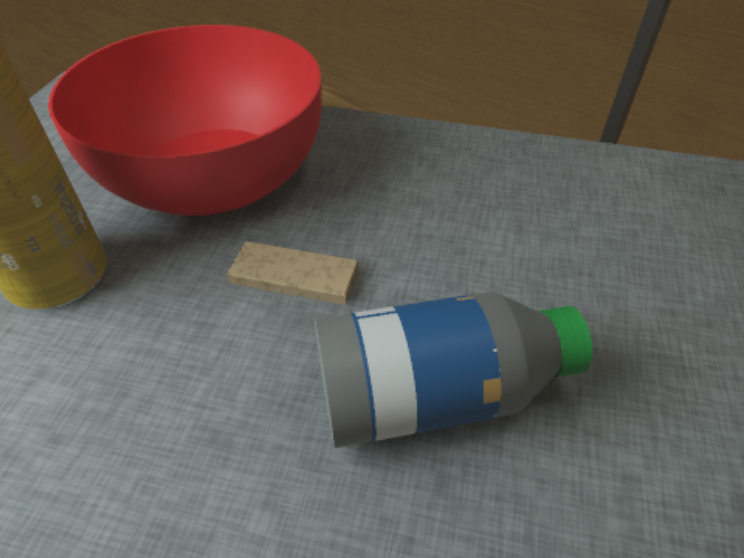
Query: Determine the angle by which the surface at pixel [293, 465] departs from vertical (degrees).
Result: 90 deg
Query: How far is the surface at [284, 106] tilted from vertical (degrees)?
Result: 34 deg
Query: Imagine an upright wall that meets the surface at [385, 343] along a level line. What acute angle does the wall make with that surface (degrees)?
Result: 81 deg
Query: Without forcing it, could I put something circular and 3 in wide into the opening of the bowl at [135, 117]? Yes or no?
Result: yes
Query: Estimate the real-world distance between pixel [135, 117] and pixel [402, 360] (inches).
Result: 11 in
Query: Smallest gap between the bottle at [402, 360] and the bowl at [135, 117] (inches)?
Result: 4 in
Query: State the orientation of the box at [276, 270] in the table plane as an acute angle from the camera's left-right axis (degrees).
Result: 14 deg
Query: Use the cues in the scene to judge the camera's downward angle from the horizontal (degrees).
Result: 47 deg
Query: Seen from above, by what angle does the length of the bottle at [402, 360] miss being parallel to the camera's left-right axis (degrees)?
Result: 11 deg
